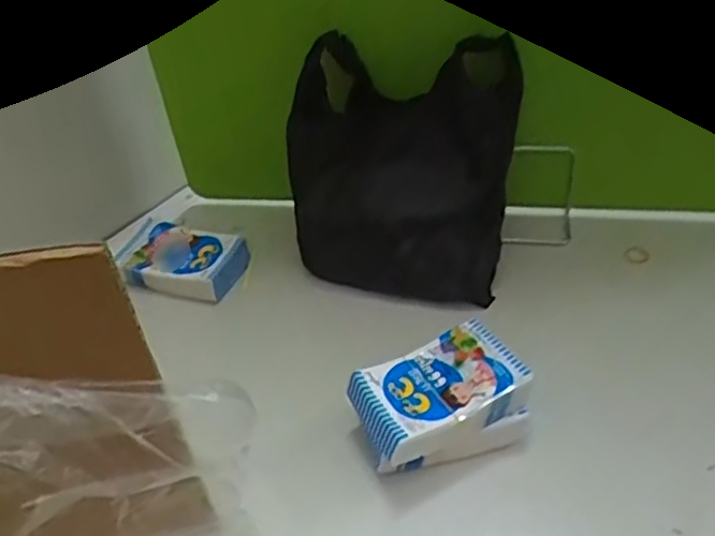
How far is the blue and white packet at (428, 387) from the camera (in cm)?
50.4
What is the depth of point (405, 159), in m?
0.58
